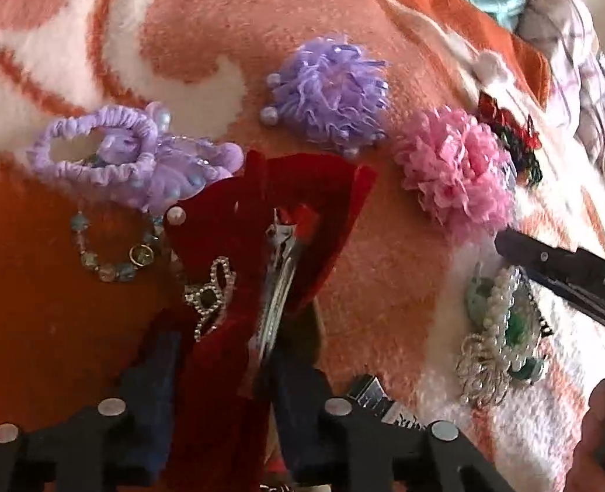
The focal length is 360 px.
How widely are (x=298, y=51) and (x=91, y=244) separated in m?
0.153

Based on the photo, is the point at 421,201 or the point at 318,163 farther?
the point at 421,201

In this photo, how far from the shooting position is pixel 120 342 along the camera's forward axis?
0.127 meters

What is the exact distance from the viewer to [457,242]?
0.215 meters

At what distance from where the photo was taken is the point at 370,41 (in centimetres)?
26.8

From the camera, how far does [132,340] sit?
131 millimetres

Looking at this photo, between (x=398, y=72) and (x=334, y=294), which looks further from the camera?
(x=398, y=72)

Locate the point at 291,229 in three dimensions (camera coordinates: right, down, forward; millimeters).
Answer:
(-3, -5, 112)

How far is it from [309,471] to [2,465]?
66 mm

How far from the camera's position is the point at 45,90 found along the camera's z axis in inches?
5.70

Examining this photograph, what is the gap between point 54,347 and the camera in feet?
0.361

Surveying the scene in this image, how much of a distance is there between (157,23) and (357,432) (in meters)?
0.250

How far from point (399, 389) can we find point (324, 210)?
99mm

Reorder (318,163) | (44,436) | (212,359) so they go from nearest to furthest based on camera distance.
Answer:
(44,436), (212,359), (318,163)

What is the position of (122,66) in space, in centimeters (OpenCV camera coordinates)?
(-10.4, -11.1, 17.8)

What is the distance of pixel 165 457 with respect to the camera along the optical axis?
0.224 feet

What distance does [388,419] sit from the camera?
0.144 metres

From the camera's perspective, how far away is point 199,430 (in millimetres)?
94

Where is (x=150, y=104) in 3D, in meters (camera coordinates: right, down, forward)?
(-0.076, -0.075, 0.166)

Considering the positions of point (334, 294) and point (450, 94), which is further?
point (450, 94)

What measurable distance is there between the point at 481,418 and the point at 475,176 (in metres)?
0.139

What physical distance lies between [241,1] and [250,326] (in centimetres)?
24.5

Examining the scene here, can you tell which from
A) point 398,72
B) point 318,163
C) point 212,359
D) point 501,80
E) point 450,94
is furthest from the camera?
point 501,80
